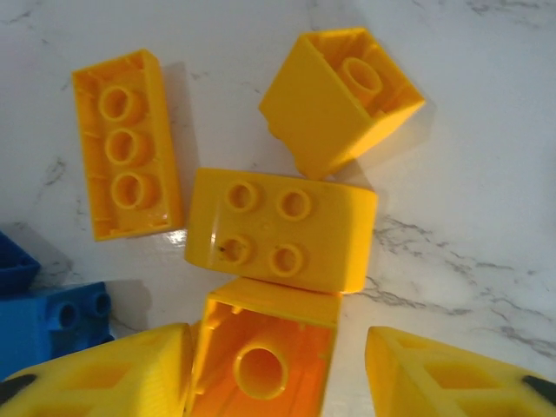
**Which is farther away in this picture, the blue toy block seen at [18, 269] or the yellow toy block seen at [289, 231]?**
Of the blue toy block seen at [18, 269] and the yellow toy block seen at [289, 231], the one farther from the camera is the blue toy block.

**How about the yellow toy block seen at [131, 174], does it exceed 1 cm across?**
yes

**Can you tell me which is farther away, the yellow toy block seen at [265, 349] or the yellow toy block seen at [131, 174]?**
As for the yellow toy block seen at [265, 349] and the yellow toy block seen at [131, 174], the farther away is the yellow toy block seen at [131, 174].

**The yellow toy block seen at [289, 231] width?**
The yellow toy block seen at [289, 231] measures 3.1 cm across.

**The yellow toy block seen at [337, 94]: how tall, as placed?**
The yellow toy block seen at [337, 94] stands 3.1 cm high.

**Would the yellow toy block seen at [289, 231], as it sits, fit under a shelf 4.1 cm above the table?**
yes

